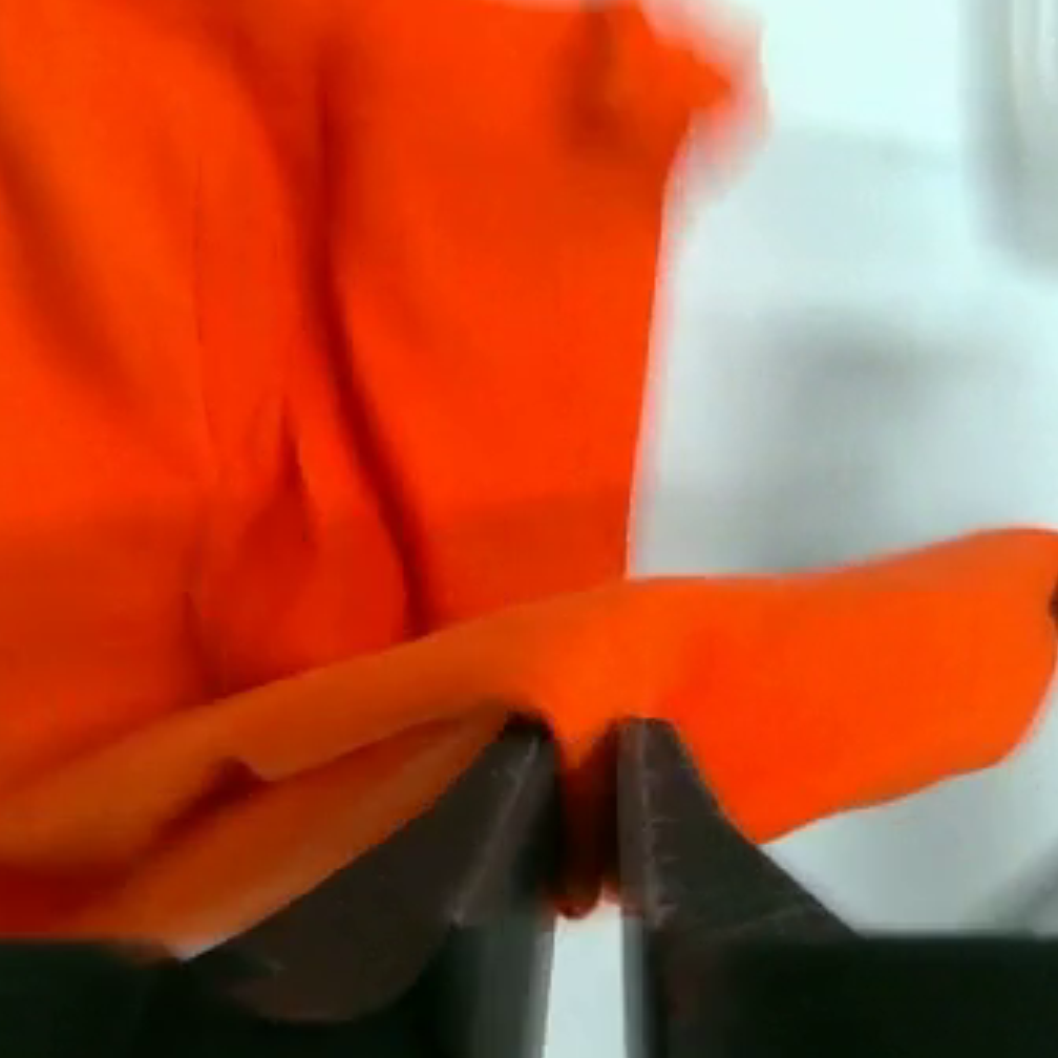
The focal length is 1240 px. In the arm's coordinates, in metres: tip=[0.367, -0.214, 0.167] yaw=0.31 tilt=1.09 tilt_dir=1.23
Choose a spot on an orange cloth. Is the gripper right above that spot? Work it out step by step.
Orange cloth: at (266, 221)
Where the gripper would land: (297, 687)
Offset right in the picture: about 0.047 m (measured in the arm's xy plane; from this camera angle, the point appears left of the landing spot)
Offset up in the picture: about 0.087 m
Picture right, in the arm's axes = (cos(yaw), sin(yaw)) = (cos(0.31), sin(0.31)) = (0.952, 0.305)
Picture up, in the arm's axes = (-sin(yaw), cos(yaw)) = (-0.305, 0.952)
Move = offset right * picture right + offset up * picture up = 0.047 * (0.952, 0.305) + 0.087 * (-0.305, 0.952) = (0.018, 0.097) m
Goal = tip + move = (0.367, -0.214) + (0.018, 0.097) = (0.385, -0.117) m
Length of the move = sqrt(0.018^2 + 0.097^2) = 0.099 m
Lined up (within 0.02 m)? 0.099 >= 0.02, so no
